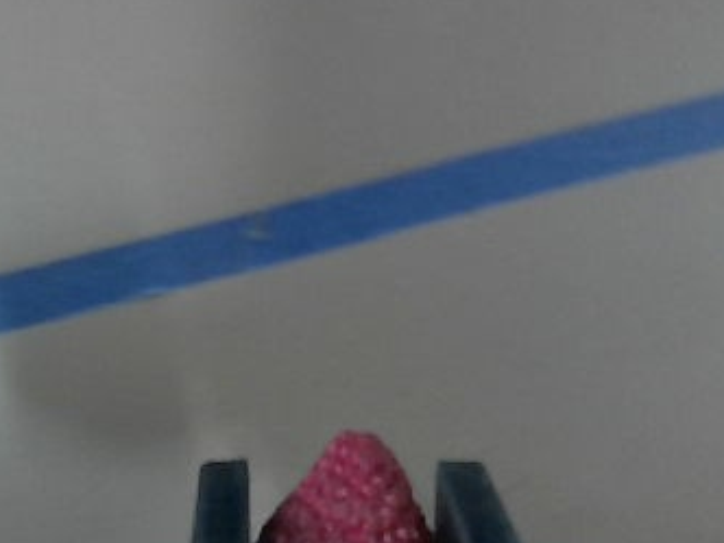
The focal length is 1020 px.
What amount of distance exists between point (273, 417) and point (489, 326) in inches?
1.61

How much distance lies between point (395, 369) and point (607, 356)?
4.0 centimetres

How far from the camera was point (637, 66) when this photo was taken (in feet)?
0.590

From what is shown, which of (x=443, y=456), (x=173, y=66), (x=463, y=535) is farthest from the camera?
(x=443, y=456)

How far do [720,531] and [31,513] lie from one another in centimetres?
12.8

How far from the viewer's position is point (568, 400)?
0.187 metres

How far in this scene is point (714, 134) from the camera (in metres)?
0.186

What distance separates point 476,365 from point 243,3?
0.073m

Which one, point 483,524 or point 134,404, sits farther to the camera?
point 134,404

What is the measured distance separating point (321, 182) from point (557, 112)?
0.043 metres

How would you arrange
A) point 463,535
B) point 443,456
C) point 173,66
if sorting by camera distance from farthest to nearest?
point 443,456 > point 173,66 > point 463,535

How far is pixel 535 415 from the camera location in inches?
7.31

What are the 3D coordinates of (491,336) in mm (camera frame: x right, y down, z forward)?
(22, 11, 181)

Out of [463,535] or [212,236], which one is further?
[212,236]

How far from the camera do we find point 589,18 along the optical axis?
0.176 metres

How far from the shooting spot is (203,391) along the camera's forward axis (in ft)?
0.549

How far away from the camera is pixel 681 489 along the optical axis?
0.197 m

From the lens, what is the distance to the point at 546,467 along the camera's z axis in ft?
0.618

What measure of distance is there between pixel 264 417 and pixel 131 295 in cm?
3.0

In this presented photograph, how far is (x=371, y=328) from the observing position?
0.571 feet

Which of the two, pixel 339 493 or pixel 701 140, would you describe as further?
pixel 701 140

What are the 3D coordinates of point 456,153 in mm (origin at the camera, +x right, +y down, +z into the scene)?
(16, -20, 175)

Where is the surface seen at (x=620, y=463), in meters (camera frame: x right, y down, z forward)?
(0.047, 0.035, 0.192)
